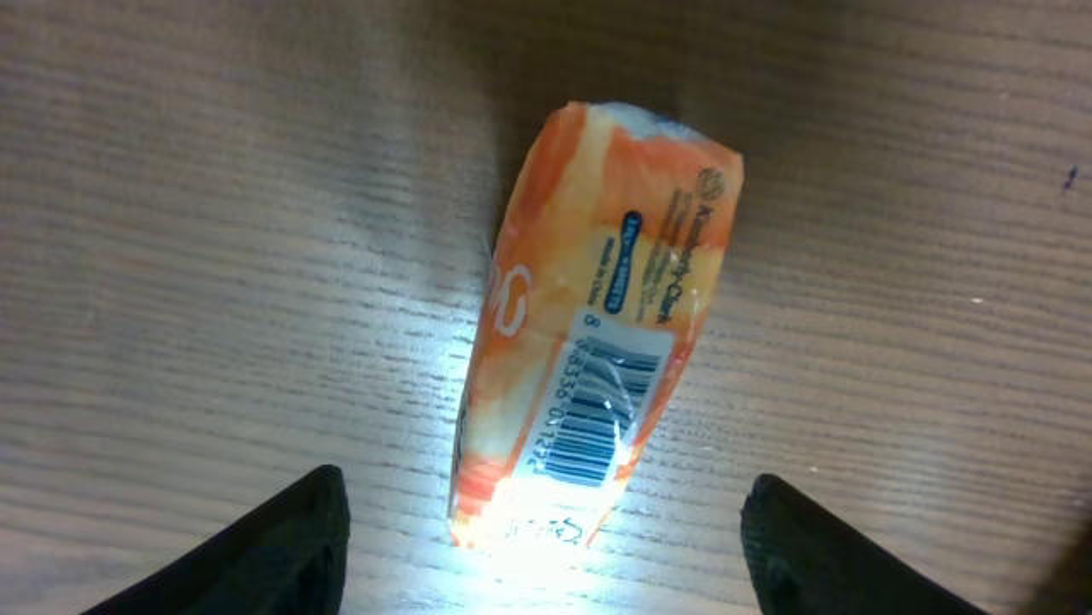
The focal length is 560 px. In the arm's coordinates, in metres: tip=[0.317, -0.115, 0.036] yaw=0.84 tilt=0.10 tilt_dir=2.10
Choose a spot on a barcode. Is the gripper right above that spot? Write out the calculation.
Barcode: at (598, 410)
Where the gripper would land: (544, 504)
Offset right in the image ≈ 0.008 m
Offset up in the image ≈ 0.022 m
Image right, in the arm's axes = (cos(yaw), sin(yaw)) = (cos(0.84), sin(0.84)) = (0.667, 0.745)
Image up, in the arm's axes = (-sin(yaw), cos(yaw)) = (-0.745, 0.667)
Move = offset right · image right + offset up · image up = 0.008 · (0.667, 0.745) + 0.022 · (-0.745, 0.667) = (-0.011, 0.021) m
Target = tip + move = (0.317, -0.115) + (-0.011, 0.021) = (0.306, -0.094) m
Distance to move = √((-0.011)² + 0.021²) = 0.024 m
Lined up (within 0.02 m)? 0.024 ≥ 0.02, so no
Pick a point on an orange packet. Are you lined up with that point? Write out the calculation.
Orange packet: at (589, 325)
Where the gripper would land: (544, 504)
Offset right in the image ≈ 0.005 m
Offset up in the image ≈ 0.036 m
Image right, in the arm's axes = (cos(yaw), sin(yaw)) = (cos(0.84), sin(0.84)) = (0.667, 0.745)
Image up, in the arm's axes = (-sin(yaw), cos(yaw)) = (-0.745, 0.667)
Move = offset right · image right + offset up · image up = 0.005 · (0.667, 0.745) + 0.036 · (-0.745, 0.667) = (-0.023, 0.028) m
Target = tip + move = (0.317, -0.115) + (-0.023, 0.028) = (0.294, -0.087) m
Distance to move = √((-0.023)² + 0.028²) = 0.036 m
Lined up (within 0.02 m)? 0.036 ≥ 0.02, so no
